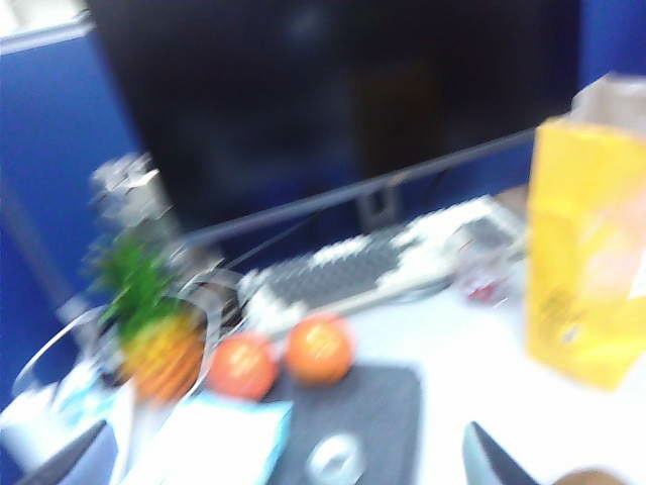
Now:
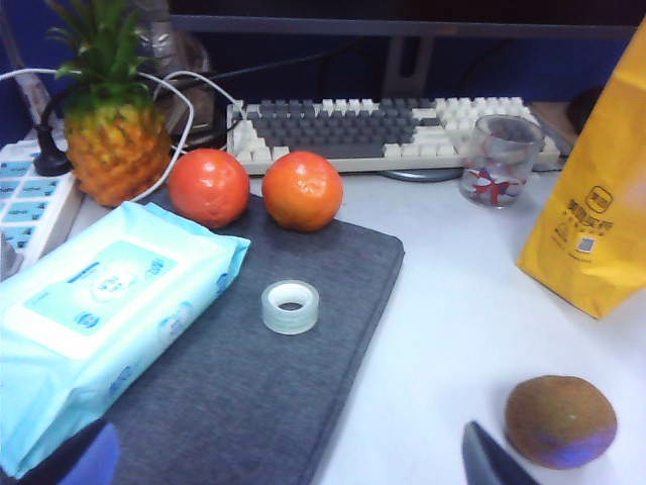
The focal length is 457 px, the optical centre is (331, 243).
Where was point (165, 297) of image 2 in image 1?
out of view
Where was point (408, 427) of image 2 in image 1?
out of view
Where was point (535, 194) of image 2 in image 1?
[521, 283]
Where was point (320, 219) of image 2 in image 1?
[340, 372]
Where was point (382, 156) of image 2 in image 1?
[378, 288]
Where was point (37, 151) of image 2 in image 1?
[94, 371]
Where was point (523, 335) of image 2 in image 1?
[545, 431]
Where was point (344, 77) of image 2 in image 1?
[330, 225]
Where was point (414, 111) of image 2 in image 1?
[392, 241]
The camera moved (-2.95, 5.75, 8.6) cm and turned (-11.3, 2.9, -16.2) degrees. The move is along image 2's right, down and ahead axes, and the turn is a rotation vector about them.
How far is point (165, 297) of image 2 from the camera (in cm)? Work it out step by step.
In image 1: out of view, so can't triangulate
Depth by eye ~ 32.7 cm
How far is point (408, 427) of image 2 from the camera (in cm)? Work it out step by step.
In image 1: out of view, so can't triangulate
Depth by eye ~ 33.0 cm
